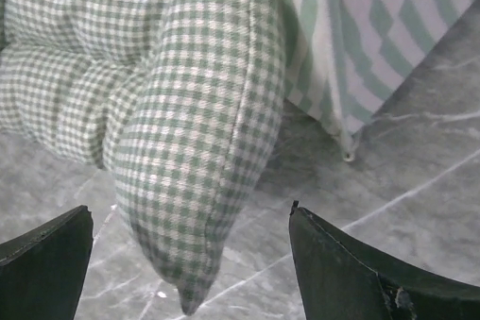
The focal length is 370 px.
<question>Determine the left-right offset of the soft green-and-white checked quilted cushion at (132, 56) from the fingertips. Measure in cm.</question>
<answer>3.9cm left</answer>
